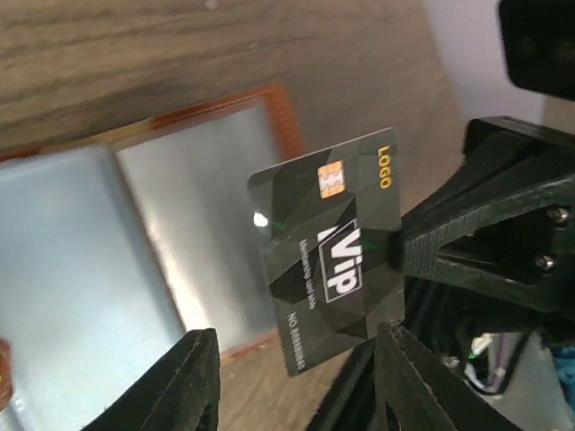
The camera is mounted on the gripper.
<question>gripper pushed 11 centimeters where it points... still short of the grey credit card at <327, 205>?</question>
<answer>no</answer>
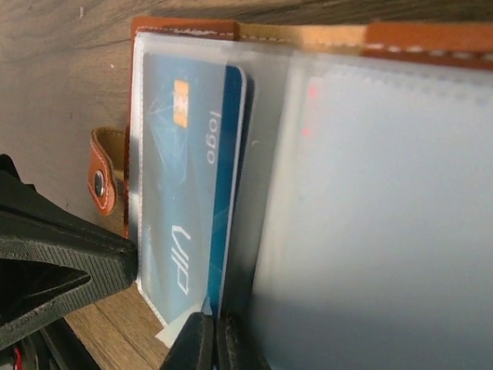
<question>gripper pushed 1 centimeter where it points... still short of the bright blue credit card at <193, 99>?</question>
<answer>yes</answer>
